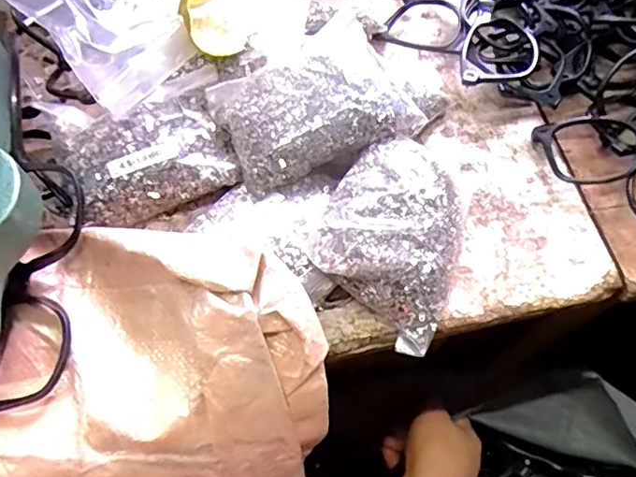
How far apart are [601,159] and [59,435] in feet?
1.180

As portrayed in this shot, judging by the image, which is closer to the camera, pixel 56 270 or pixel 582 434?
pixel 56 270

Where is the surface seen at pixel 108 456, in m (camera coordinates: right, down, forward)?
(-0.101, 0.106, 0.271)

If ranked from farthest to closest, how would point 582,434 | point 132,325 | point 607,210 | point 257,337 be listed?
point 582,434
point 607,210
point 132,325
point 257,337

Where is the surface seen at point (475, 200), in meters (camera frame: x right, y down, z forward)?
(0.099, -0.024, 0.336)

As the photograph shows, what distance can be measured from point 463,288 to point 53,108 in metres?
0.279

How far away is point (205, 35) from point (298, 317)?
20.5 centimetres

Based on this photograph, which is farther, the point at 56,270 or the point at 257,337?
the point at 56,270

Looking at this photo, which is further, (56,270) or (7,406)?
(56,270)

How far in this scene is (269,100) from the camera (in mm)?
321

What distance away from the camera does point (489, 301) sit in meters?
0.311

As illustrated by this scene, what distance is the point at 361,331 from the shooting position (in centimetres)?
30.3

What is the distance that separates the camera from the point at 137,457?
0.272 metres

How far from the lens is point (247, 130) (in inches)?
12.64

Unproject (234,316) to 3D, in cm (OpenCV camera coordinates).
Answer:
(-4.1, 3.8, 26.7)

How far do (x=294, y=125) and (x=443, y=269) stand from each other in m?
0.119

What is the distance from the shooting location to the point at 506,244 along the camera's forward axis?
1.068ft

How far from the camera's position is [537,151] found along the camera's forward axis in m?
0.353

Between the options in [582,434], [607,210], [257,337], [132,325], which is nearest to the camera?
[257,337]

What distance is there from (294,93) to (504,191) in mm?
147

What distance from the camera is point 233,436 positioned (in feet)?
0.900

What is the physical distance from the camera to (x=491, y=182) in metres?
0.344

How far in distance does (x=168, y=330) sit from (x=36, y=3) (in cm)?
20.9
